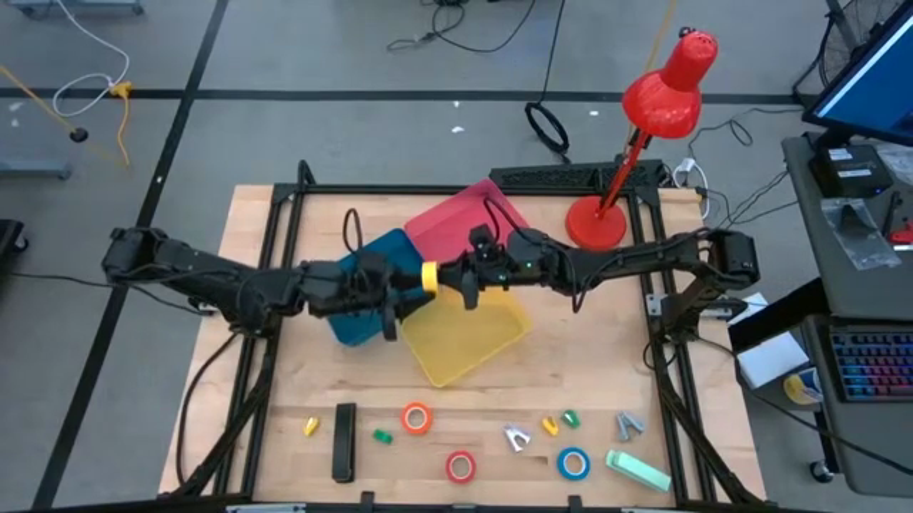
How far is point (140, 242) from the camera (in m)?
0.710
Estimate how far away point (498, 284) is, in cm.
79.6
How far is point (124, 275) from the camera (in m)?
0.679
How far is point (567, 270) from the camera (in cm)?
76.2
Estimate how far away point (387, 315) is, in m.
0.710
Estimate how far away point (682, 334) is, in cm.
90.8
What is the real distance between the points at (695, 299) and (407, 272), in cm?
51.4
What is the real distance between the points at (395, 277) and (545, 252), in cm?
26.9
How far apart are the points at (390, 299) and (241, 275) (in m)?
0.239
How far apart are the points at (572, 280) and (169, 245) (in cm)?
63.2
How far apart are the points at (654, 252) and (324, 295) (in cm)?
50.7
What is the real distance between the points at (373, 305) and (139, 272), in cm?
35.2
